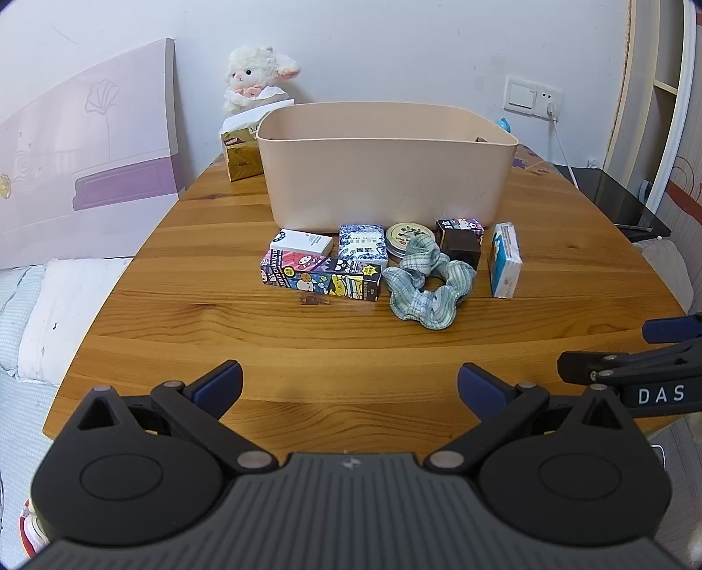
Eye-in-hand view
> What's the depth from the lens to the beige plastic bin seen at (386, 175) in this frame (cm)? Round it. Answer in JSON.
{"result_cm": 31}
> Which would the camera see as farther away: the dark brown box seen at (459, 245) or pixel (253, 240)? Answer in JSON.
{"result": "pixel (253, 240)"}
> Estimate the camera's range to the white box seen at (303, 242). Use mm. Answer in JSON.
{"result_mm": 335}
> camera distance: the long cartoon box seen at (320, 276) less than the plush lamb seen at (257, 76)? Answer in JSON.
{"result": true}
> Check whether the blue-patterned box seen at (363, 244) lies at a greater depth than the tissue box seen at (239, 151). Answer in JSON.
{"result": false}
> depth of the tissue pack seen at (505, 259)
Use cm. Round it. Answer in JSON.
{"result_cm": 27}
